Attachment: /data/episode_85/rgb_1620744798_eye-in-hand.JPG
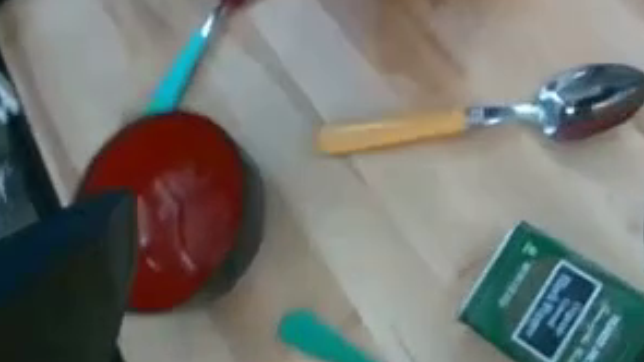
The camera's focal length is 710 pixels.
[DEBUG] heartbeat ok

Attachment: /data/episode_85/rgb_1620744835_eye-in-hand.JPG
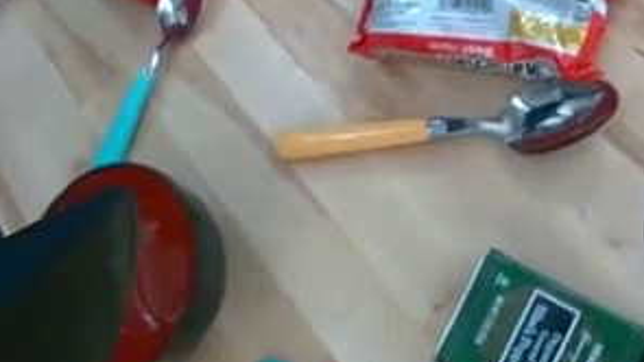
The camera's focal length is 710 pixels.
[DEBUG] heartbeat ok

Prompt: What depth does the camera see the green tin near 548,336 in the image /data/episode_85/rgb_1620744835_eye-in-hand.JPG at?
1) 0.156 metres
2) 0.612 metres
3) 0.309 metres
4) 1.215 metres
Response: 3

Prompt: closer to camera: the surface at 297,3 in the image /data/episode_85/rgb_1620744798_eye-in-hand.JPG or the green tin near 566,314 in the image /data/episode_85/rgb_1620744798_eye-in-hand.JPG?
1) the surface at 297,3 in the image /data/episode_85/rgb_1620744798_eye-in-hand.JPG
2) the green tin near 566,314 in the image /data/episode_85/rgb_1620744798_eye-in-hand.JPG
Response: 2

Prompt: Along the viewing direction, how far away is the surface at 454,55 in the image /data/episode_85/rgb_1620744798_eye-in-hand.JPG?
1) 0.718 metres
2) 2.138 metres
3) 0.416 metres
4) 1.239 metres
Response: 3

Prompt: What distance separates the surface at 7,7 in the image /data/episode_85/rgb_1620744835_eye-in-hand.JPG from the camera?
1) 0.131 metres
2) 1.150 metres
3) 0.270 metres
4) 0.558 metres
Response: 4

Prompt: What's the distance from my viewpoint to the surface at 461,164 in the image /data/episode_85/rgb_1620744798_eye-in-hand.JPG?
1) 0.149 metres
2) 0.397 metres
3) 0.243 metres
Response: 2

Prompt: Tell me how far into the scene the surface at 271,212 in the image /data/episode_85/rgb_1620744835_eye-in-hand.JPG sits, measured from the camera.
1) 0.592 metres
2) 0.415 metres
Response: 2

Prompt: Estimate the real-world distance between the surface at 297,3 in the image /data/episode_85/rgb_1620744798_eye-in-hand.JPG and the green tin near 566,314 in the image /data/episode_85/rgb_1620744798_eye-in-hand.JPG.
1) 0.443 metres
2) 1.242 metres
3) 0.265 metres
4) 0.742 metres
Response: 3

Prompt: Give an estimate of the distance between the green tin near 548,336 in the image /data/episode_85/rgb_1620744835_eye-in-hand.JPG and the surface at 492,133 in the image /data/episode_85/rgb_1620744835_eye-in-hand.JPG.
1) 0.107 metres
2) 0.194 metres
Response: 1

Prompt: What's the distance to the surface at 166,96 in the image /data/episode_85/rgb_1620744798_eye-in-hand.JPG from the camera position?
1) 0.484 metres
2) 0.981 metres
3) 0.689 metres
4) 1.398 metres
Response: 1

